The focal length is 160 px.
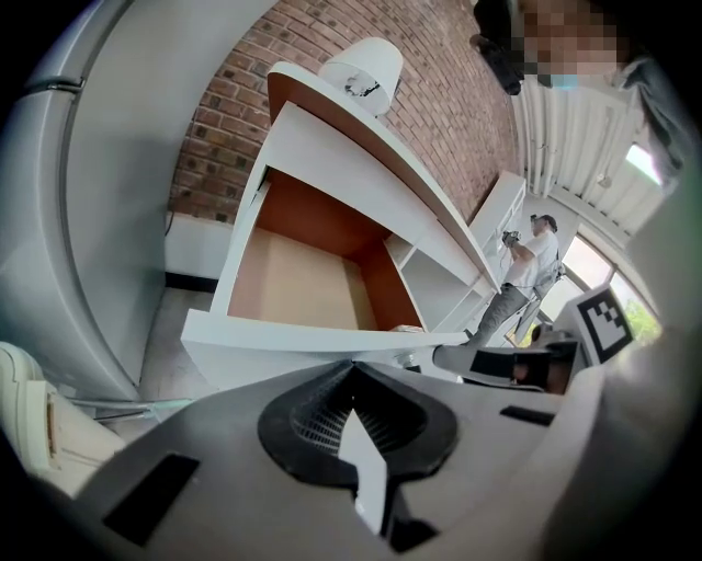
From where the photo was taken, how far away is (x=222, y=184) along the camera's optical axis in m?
0.503

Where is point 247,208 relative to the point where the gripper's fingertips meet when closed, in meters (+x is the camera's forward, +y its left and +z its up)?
(0.072, 0.140, 0.141)

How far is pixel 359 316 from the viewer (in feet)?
1.116

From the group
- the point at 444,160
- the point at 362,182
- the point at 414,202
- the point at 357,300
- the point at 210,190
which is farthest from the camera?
the point at 444,160

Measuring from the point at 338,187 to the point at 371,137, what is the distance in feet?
0.264

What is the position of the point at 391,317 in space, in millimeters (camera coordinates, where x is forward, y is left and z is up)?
(327, -81, -81)

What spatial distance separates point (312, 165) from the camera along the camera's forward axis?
0.182 meters

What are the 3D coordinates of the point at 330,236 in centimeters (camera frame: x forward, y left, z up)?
(35.9, 4.6, 9.2)

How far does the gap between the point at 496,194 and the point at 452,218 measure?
1846mm

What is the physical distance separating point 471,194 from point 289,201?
5.784 ft

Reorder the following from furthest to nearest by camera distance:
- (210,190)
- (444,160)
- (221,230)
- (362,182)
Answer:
(444,160) → (221,230) → (210,190) → (362,182)

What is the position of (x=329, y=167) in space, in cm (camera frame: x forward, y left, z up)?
(19.0, 2.8, 14.3)

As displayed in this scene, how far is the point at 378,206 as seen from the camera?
253 millimetres

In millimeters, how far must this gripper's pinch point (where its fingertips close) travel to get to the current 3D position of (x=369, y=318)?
247

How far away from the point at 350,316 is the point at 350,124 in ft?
1.000

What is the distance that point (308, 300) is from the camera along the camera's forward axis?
0.934 feet

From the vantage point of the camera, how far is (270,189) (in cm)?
24.2

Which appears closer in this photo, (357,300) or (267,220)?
(267,220)

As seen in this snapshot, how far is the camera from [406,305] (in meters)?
0.305

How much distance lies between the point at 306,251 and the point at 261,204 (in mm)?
163

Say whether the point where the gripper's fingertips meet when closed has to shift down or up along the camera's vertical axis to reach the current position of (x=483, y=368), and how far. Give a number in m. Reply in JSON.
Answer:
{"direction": "down", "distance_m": 0.024}

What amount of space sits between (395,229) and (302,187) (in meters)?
0.182

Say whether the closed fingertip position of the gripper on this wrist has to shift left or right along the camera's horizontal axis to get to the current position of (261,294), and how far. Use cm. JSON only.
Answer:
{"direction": "left", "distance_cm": 14.5}

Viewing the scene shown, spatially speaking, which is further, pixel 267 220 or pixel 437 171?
pixel 437 171

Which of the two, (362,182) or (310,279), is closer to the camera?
(362,182)

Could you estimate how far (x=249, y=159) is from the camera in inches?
19.72

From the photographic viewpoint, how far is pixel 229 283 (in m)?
0.128
